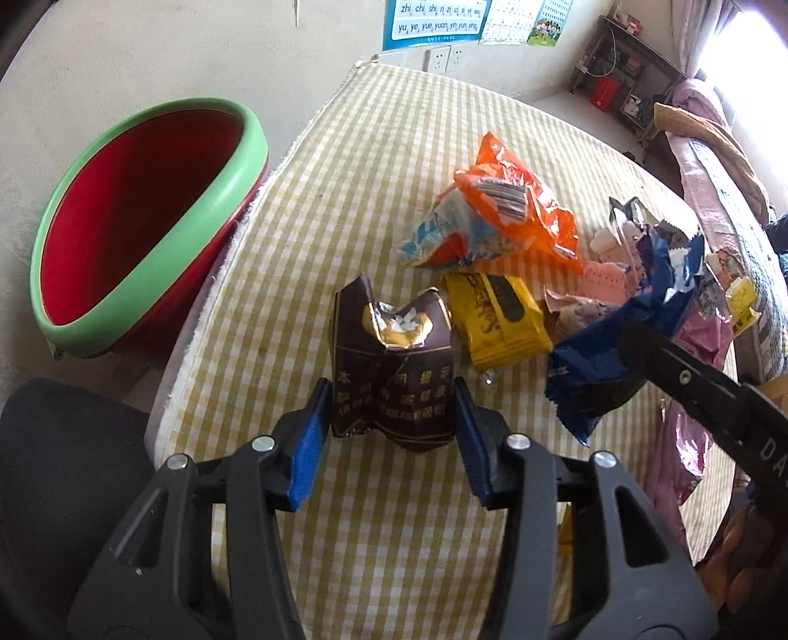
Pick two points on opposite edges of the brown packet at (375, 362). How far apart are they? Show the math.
True span ≈ 4.0 cm
Endpoints: (333, 363), (453, 362)
Apparent span = √((453 − 333)² + (363 − 362)²) = 120 px
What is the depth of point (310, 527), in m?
0.11
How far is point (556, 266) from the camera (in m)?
0.18
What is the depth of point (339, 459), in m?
0.13
